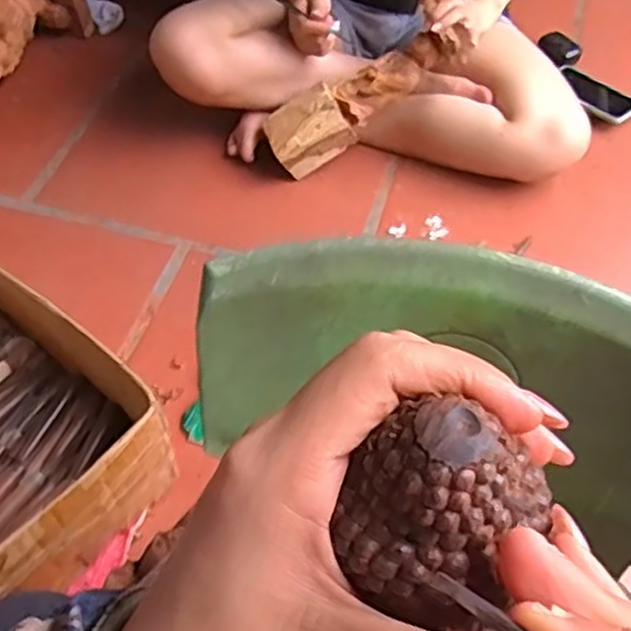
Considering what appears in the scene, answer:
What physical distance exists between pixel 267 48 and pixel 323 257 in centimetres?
73.7

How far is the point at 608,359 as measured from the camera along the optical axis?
0.370 meters

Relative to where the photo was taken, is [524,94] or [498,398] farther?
[524,94]

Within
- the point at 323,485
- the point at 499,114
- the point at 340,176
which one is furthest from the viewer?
the point at 340,176

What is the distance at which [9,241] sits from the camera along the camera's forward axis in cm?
103.6

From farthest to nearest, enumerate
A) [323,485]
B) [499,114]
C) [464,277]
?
[499,114] → [464,277] → [323,485]

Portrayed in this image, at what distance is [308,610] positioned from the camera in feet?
0.543

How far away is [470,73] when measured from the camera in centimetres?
106.6

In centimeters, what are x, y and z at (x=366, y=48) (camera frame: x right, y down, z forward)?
(8.2, -42.6, 116.7)

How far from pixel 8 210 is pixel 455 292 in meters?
0.866

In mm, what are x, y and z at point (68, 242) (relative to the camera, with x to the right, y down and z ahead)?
(-344, -102, 1022)

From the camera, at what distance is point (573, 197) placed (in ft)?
3.546

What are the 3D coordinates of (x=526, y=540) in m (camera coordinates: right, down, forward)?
(0.043, 0.045, 0.148)

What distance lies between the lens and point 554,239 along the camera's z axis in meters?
1.034

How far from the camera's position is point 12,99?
3.915 feet

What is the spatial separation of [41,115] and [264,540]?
115.4 centimetres

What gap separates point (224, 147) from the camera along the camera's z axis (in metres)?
1.148

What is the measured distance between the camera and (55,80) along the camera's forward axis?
1213 mm

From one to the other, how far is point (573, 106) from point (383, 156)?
0.911 ft

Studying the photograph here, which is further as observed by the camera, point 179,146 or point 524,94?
point 179,146

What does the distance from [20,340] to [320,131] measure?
19.14 inches

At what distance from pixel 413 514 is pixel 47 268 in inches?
37.37
